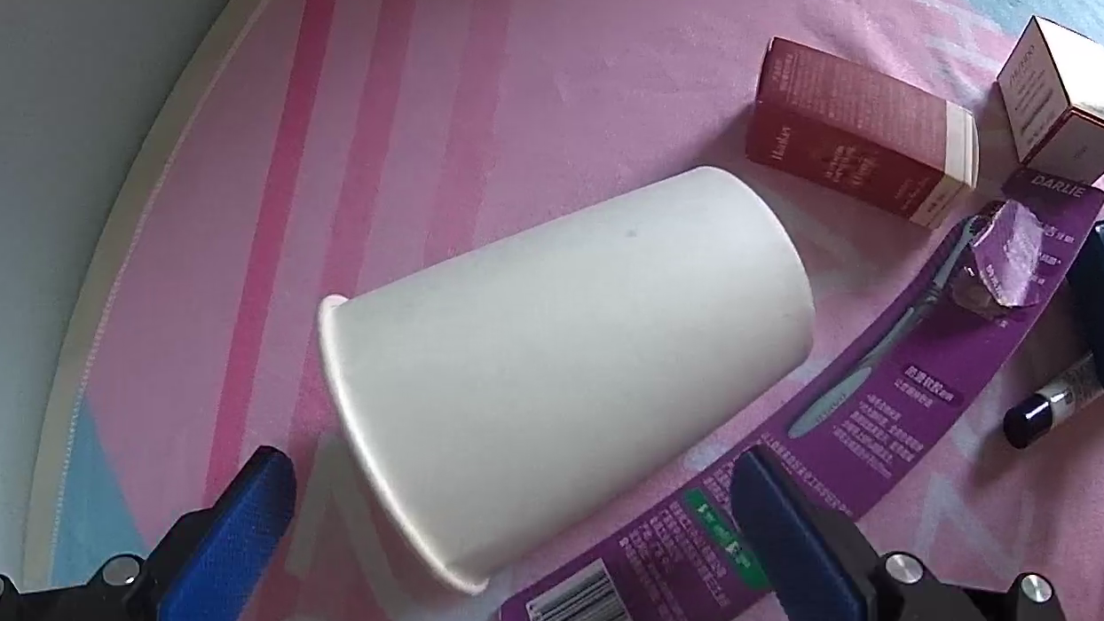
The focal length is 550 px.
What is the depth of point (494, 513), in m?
0.09
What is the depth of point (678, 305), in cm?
9.3
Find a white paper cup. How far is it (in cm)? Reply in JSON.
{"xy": [564, 367], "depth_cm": 8.9}
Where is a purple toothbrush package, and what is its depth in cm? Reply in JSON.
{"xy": [803, 447], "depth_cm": 11.8}
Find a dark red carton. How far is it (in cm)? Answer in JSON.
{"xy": [856, 137], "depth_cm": 11.9}
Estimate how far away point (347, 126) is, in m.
0.20
